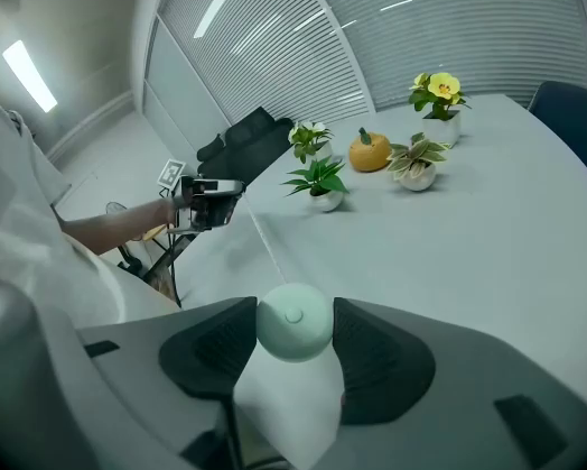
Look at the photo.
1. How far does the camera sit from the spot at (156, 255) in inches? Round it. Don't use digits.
one hundred fourteen inches
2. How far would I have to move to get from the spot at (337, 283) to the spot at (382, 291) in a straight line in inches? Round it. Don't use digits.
two inches
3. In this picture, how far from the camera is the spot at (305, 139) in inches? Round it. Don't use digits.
fifteen inches
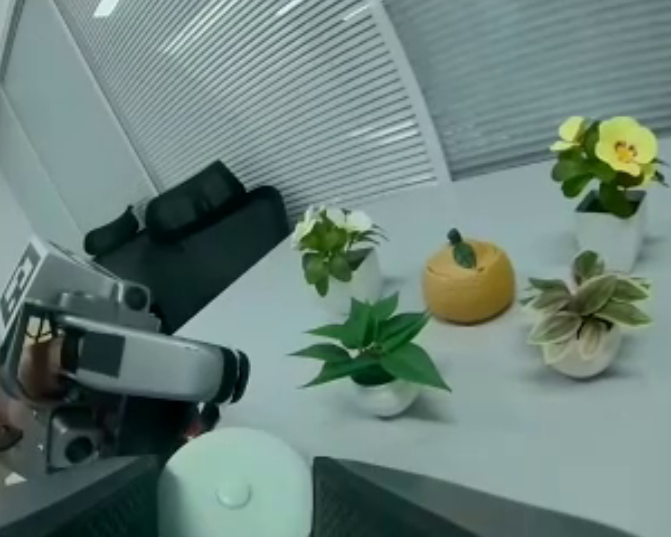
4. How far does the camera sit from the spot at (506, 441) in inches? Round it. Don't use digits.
nine inches
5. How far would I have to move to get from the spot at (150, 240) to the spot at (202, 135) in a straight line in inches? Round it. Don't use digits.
sixteen inches
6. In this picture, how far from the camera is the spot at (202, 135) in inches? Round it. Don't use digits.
forty-two inches
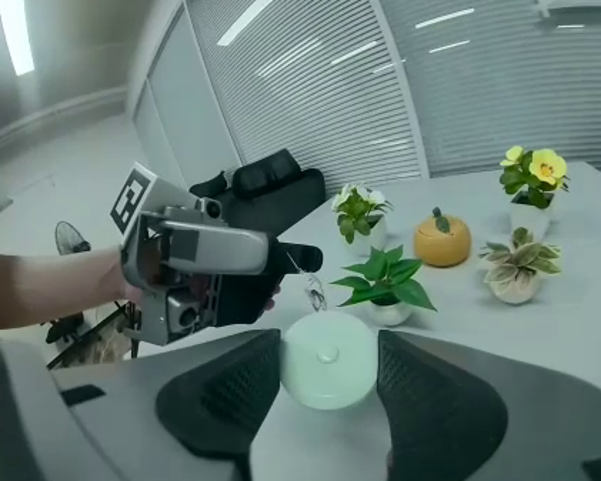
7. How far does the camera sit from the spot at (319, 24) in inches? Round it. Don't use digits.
twenty-six inches
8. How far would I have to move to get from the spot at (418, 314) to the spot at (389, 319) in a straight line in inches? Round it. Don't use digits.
two inches
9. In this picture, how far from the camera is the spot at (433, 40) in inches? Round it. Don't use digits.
nineteen inches
